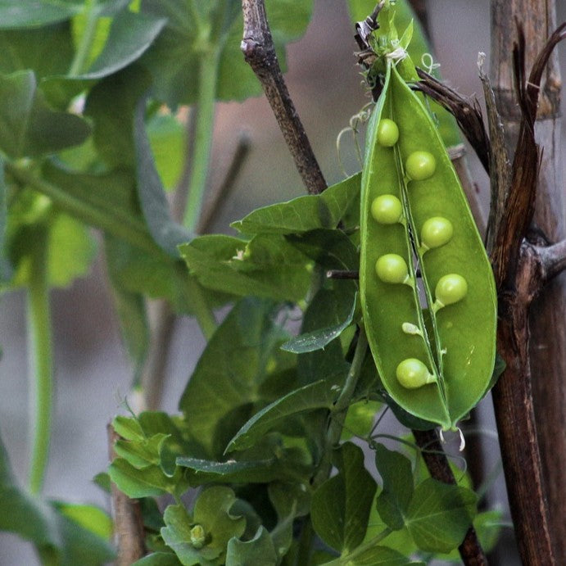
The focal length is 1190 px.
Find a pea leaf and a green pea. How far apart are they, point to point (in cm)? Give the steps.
Pea leaf: at (155, 192), depth ≈ 31.8 cm
Green pea: at (412, 306), depth ≈ 24.0 cm
Difference in the image plane ≈ 6.7 cm
Depth difference = 31.8 − 24.0 = 7.8 cm
Distance = √(difference in the image plane² + depth difference²) = √(6.7² + 7.8²) = 10.3 cm
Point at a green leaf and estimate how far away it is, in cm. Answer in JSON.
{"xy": [234, 373], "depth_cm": 28.4}
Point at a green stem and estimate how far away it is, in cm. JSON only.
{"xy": [39, 361], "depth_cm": 36.1}
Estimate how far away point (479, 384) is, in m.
0.23
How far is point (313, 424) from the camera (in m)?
0.26
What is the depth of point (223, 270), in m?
0.27
